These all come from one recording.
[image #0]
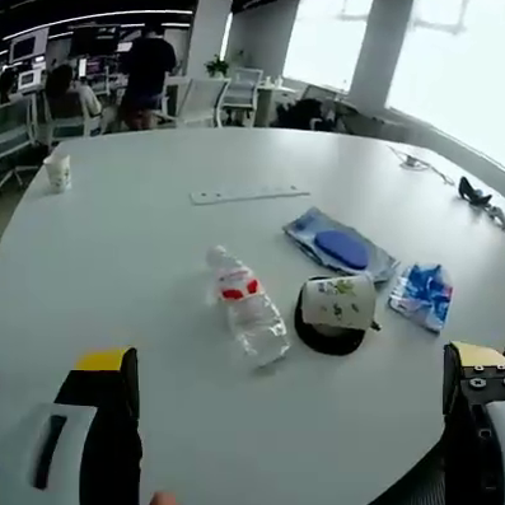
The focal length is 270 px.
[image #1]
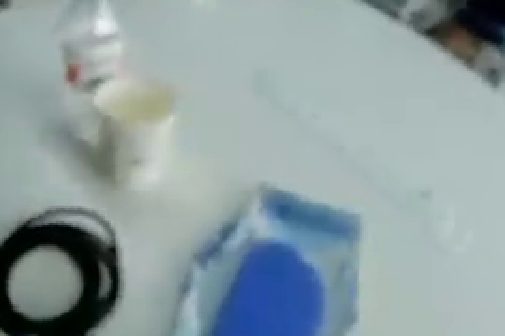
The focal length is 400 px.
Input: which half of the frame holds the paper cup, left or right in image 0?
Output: Right
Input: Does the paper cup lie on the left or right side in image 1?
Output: Left
